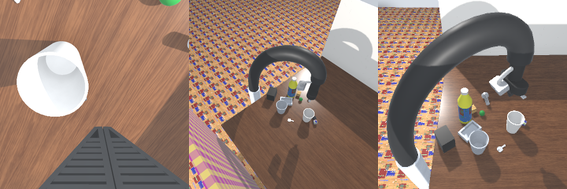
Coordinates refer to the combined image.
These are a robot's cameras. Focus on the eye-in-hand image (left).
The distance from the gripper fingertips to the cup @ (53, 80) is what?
about 18.6 cm

